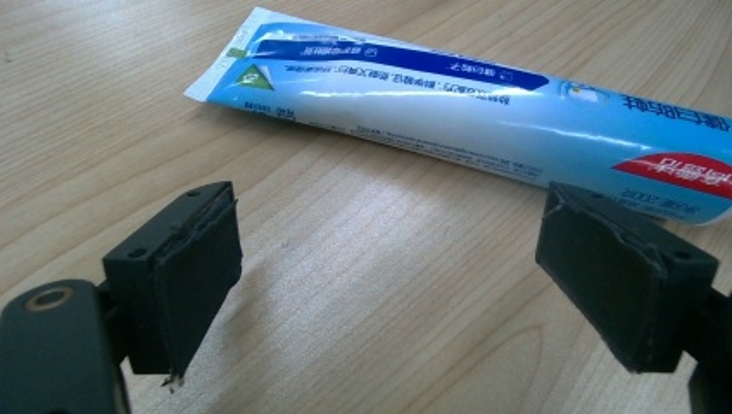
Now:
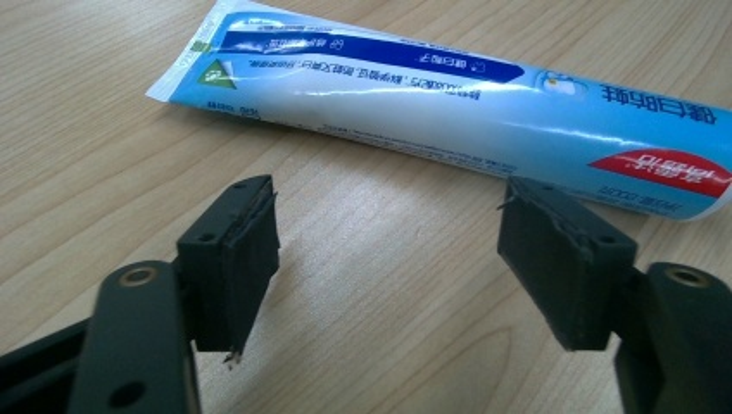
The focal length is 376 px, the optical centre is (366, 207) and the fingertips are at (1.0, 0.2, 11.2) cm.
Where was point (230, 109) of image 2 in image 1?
[266, 109]
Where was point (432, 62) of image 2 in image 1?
[463, 71]
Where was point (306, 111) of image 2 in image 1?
[342, 112]
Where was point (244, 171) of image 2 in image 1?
[276, 170]
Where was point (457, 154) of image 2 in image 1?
[486, 157]
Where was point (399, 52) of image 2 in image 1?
[431, 61]
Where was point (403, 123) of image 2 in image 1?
[435, 125]
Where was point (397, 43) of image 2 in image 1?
[429, 53]
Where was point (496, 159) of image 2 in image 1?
[523, 162]
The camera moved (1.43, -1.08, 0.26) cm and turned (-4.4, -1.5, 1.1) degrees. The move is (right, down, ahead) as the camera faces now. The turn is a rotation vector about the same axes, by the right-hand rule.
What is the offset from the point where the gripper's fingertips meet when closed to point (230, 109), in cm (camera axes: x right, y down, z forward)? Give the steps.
Match in image 1: (266, 109)
Lens distortion: small
With the camera's turn undone = (266, 109) rotated by (4.4, 1.5, -1.1) degrees = (272, 80)
Parallax in x = 272 - 230 = 42 px
Pixels from centre = 272 - 366 = -94 px
Depth = (focal length * move right - pixels from centre * move ahead) / parallax = (376 * 1.43 - (-94) * 0.26) / 42 = (537.68 - (-24.44)) / 42 = 562.12 / 42 = 13.4 cm
Right of the camera = (x - centre x) * depth / focal length = (230 - 366) * 13.4 / 376 = -4.8 cm
Down from the camera = (y - centre y) * depth / focal length = (109 - 207) * 13.4 / 376 = -3.5 cm
Offset = (right, down, depth) - fingertips = (-4.8, -3.5, 13.4) - (1.0, 0.2, 11.2) = (-5.8, -3.7, 2.2) cm
If I closed now, would that point be between the fingertips? no
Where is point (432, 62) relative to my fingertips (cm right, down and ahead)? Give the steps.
Match in image 1: (463, 71)
Lens distortion: small
With the camera's turn undone = (463, 71) rotated by (4.4, 1.5, -1.1) degrees = (474, 34)
Parallax in x = 474 - 432 = 42 px
Pixels from centre = 474 - 366 = 108 px
Depth = (focal length * move right - pixels from centre * move ahead) / parallax = (376 * 1.43 - 108 * 0.26) / 42 = (537.68 - 28.08) / 42 = 509.6 / 42 = 12.1 cm
Right of the camera = (x - centre x) * depth / focal length = (432 - 366) * 12.1 / 376 = 2.1 cm
Down from the camera = (y - centre y) * depth / focal length = (62 - 207) * 12.1 / 376 = -4.7 cm
Offset = (right, down, depth) - fingertips = (2.1, -4.7, 12.1) - (1.0, 0.2, 11.2) = (1.1, -4.9, 0.9) cm
If I closed now, would that point be between the fingertips? no
